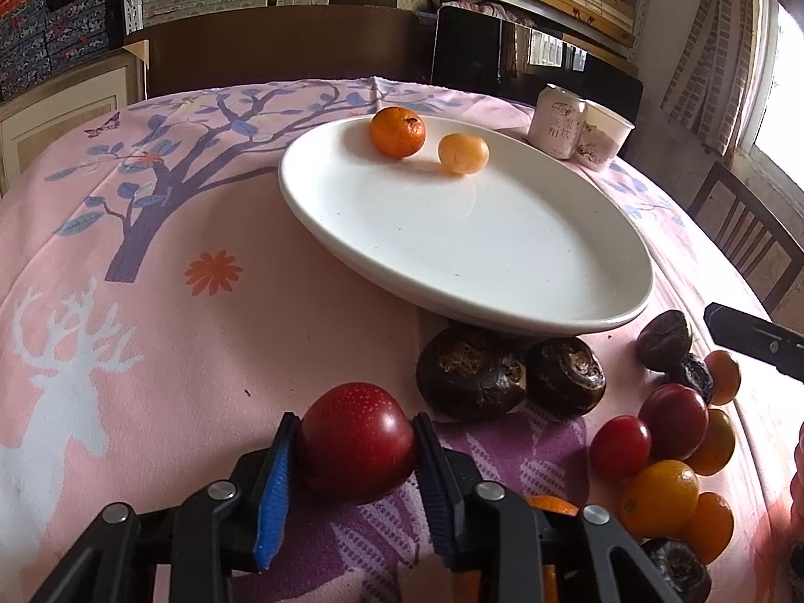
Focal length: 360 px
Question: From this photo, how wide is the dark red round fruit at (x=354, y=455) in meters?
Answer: Roughly 0.037 metres.

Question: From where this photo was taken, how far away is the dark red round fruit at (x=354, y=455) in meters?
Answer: Roughly 0.095 metres.

